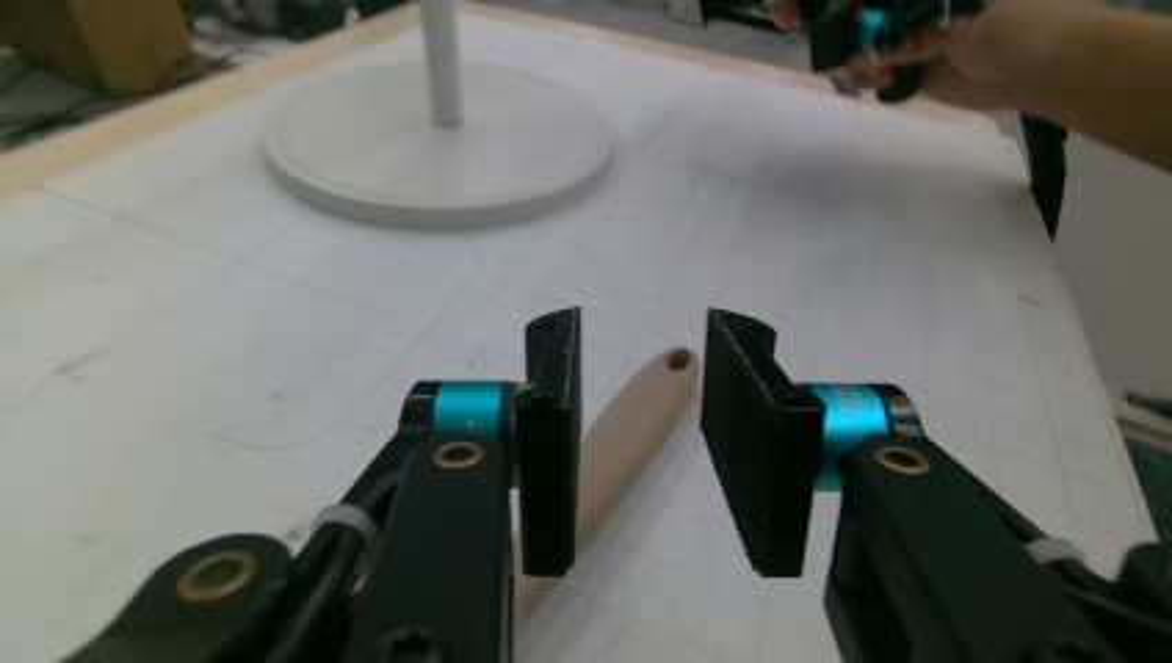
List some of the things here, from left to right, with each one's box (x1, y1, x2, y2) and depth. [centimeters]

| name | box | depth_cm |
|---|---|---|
| white round stand | [265, 64, 616, 227] | 34.1 |
| wooden spoon handle | [514, 348, 699, 627] | 20.9 |

